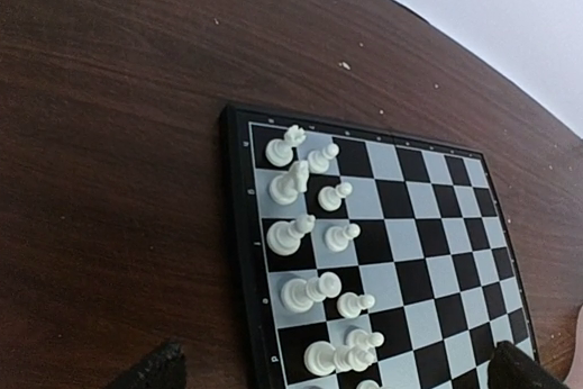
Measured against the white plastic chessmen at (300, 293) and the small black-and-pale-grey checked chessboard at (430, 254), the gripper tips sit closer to the white plastic chessmen.
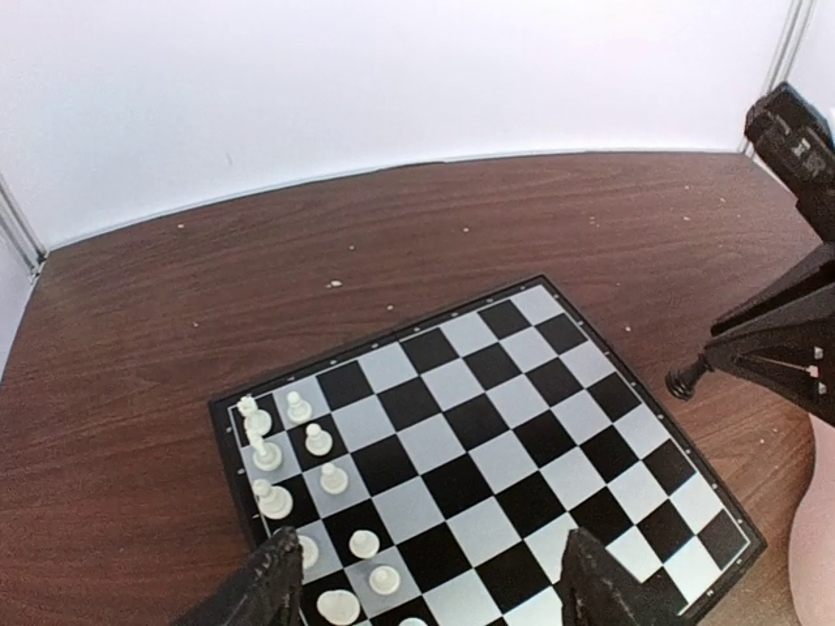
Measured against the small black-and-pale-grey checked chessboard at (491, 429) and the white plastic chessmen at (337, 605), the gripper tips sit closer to the white plastic chessmen.
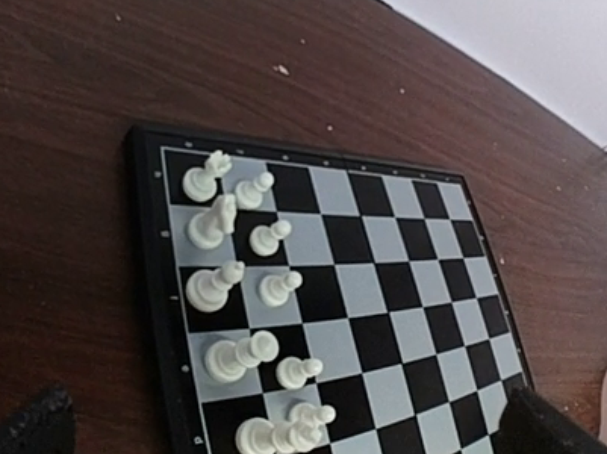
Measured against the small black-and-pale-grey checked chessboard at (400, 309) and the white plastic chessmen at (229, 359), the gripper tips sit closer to the white plastic chessmen.
